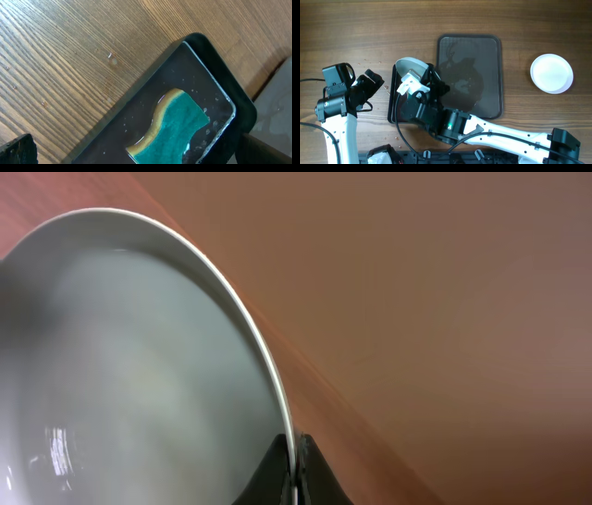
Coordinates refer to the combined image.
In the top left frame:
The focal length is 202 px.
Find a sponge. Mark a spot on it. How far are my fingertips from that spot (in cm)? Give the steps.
Where the fingertips would meet: at (134, 144), depth ≈ 9.5 cm
Sponge: at (172, 132), depth ≈ 26.7 cm
Forward = object depth - fingertip depth = 26.7 - 9.5 = 17.2 cm
Right of the fingertips ≈ 4.9 cm
Down from the fingertips ≈ 4.5 cm
Total distance = √(forward² + right² + down²) = √(17.2² + 4.9² + 4.5²) = 18.4 cm
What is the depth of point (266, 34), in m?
0.36
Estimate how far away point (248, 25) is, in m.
0.34
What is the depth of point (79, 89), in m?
0.25
